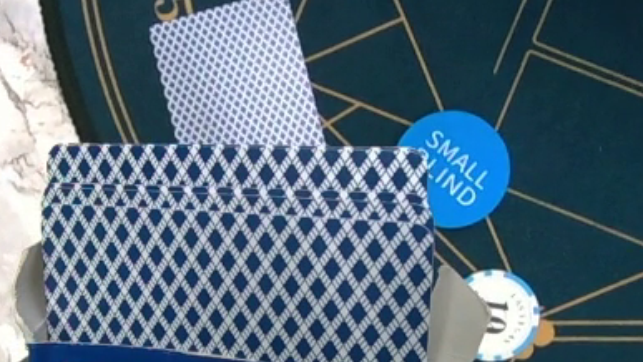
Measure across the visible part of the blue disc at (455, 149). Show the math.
True size ~ 4.8 cm
Edge pixels: (439, 112), (483, 216)
Apparent size = sqrt((483 - 439)**2 + (216 - 112)**2) = 113 px
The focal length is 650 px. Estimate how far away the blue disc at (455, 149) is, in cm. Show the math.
Depth = focal length * true size / apparent size = 650 * 4.8 / 113 = 27.6 cm
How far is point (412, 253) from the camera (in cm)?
9.1
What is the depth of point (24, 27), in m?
0.295
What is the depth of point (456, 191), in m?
0.279
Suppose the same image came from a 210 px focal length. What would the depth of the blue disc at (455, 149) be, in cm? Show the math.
Depth = focal length * true size / apparent size = 210 * 4.8 / 113 = 8.9 cm
